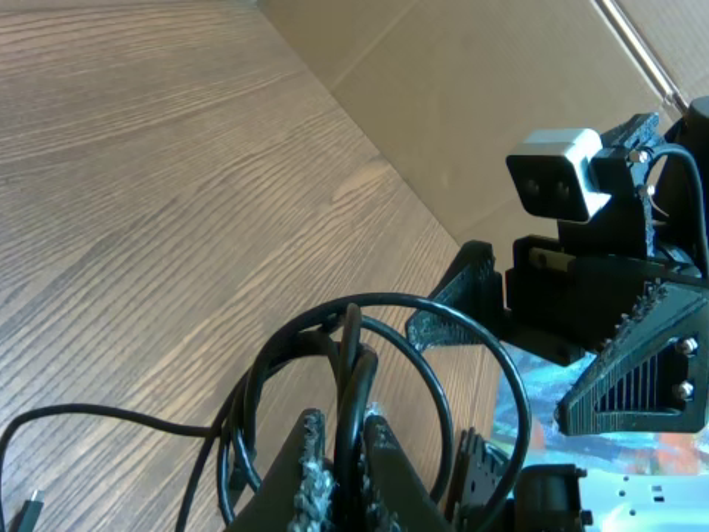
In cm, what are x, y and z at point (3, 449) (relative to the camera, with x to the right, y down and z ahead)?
(-23.5, 12.4, 31.8)

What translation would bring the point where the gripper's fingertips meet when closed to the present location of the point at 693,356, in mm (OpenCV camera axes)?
(143, 4, 104)

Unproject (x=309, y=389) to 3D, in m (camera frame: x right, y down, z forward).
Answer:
(-0.050, 0.136, 0.530)

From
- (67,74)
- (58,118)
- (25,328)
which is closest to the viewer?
(25,328)

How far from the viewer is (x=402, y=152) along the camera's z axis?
93.9cm

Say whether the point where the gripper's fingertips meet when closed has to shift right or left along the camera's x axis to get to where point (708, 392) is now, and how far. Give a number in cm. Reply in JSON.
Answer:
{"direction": "right", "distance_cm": 15.5}

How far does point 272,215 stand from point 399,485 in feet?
1.929

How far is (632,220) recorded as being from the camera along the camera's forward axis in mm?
240

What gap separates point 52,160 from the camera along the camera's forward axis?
45.0 cm

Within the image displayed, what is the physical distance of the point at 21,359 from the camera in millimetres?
352

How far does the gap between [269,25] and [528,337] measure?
2.704ft

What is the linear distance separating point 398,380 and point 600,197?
1.482ft

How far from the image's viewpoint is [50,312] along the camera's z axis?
38.3cm

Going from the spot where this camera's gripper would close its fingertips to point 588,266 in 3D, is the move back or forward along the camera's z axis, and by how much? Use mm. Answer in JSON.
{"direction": "forward", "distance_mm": 159}

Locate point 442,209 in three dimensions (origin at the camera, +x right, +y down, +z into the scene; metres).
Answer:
(0.176, -0.114, 0.964)

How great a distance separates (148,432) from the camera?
39.0 cm

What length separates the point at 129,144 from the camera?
522 mm

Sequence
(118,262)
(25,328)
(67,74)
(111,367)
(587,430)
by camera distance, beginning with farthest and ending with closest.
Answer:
(67,74) > (118,262) > (111,367) > (25,328) > (587,430)

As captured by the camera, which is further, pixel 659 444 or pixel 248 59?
pixel 659 444

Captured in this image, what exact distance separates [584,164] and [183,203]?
43.2cm

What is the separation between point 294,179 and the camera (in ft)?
2.319

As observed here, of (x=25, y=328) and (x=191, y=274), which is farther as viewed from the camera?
(x=191, y=274)

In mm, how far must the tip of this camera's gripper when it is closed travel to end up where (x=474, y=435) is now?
632

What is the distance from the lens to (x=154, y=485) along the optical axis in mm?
373

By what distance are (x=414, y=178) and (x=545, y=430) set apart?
696 millimetres

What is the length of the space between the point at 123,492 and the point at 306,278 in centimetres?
32.2

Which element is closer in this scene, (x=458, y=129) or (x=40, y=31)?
(x=40, y=31)
